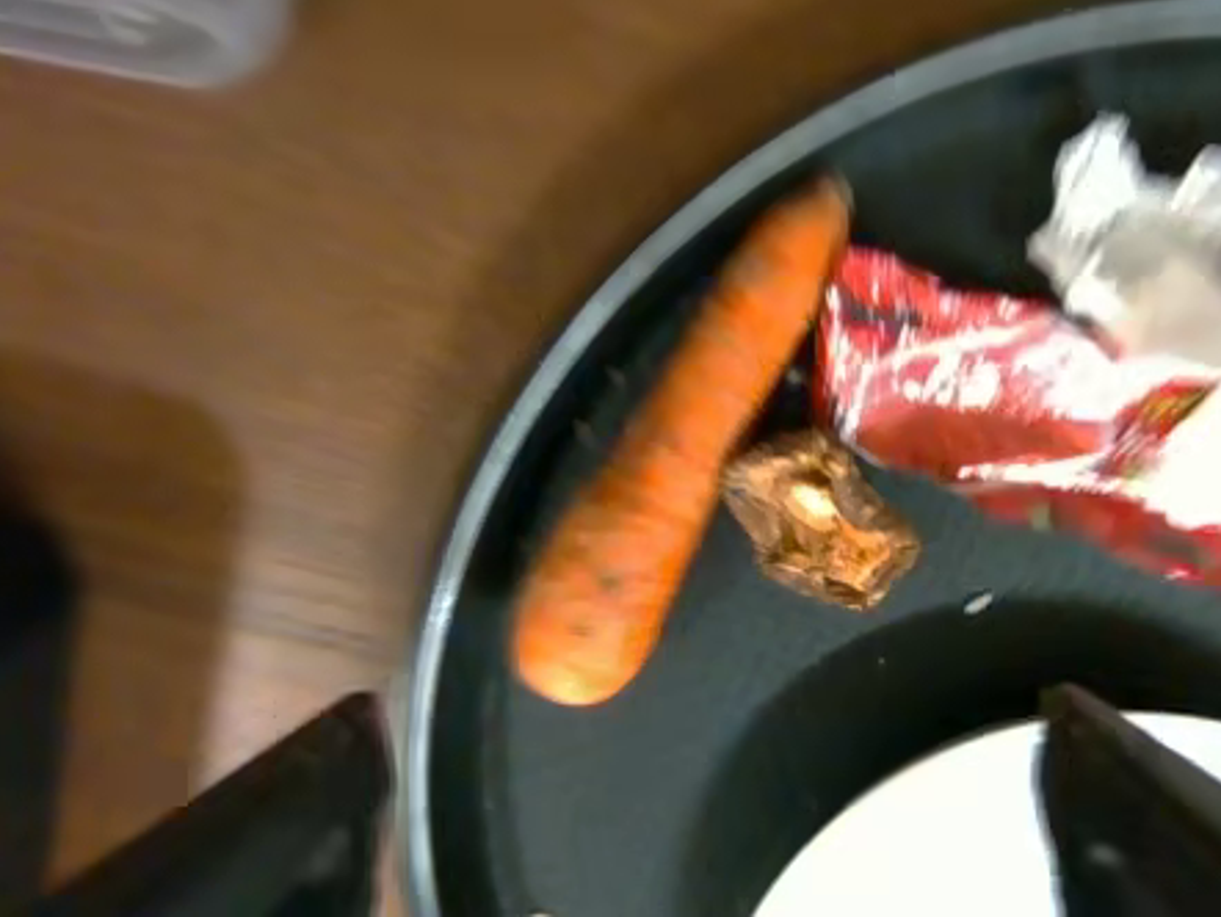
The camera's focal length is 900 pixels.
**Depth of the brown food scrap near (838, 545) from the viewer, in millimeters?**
Around 195 millimeters

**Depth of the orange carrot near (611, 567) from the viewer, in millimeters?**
Around 185 millimeters

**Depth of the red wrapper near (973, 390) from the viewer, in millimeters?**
Around 197 millimeters

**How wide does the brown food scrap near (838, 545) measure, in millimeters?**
Around 30 millimeters

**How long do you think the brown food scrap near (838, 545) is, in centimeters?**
Around 4.3 centimeters

